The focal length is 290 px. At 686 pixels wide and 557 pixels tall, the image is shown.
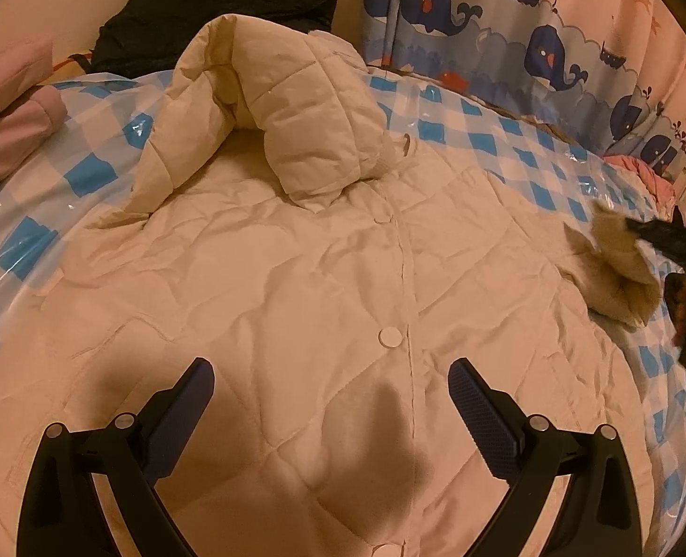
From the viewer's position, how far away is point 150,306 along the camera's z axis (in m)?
0.142

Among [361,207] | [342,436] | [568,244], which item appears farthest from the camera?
[568,244]

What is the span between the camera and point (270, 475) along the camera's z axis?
0.371 feet

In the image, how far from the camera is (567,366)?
193 millimetres

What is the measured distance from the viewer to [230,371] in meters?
0.139

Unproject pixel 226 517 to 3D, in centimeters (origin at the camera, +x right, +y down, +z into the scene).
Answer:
(-5.1, 11.0, 9.1)

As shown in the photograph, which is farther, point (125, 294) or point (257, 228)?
point (257, 228)

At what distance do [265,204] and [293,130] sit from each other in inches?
2.79

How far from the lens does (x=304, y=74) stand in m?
0.194

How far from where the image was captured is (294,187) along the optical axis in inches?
10.25

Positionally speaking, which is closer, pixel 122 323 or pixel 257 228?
pixel 122 323

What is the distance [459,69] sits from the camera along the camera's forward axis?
0.683 m

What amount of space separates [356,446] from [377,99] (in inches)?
21.98

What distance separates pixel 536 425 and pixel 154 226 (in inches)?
10.41

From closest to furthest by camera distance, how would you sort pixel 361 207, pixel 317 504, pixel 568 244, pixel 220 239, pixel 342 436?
pixel 317 504 < pixel 342 436 < pixel 220 239 < pixel 361 207 < pixel 568 244

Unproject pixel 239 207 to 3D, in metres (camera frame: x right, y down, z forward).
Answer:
(-0.088, -0.062, 0.234)

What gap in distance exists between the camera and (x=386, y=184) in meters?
0.323

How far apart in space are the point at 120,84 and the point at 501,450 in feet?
1.730

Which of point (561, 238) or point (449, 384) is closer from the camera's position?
point (449, 384)

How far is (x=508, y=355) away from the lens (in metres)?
0.188

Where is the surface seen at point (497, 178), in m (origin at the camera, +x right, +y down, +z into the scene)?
(0.252, -0.162, 0.406)

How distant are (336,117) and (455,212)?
0.173 m

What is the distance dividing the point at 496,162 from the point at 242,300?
518mm
